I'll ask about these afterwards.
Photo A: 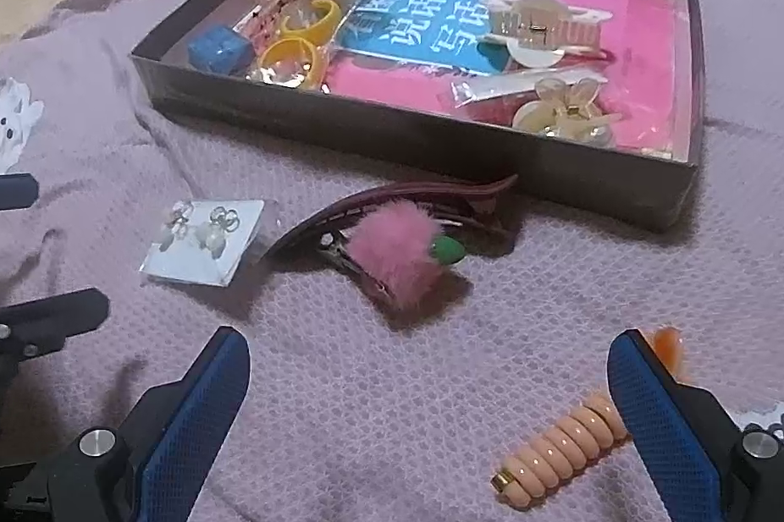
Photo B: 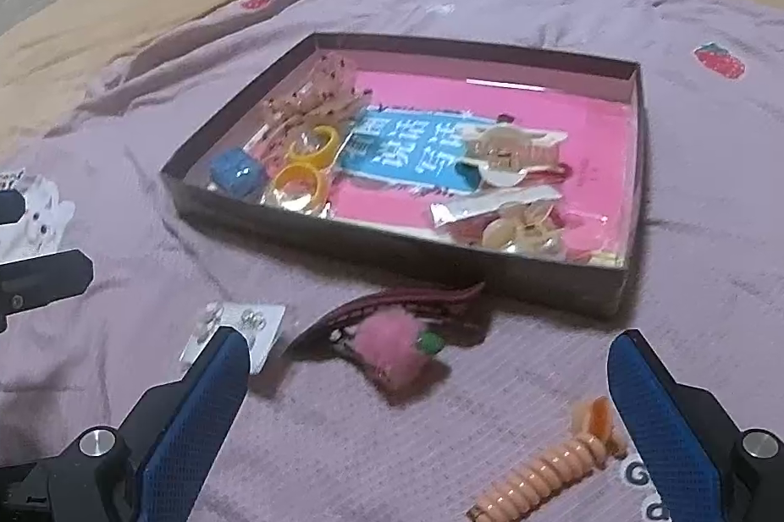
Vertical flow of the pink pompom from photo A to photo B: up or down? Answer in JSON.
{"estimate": "down"}
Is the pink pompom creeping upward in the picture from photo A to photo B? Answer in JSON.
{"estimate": "no"}
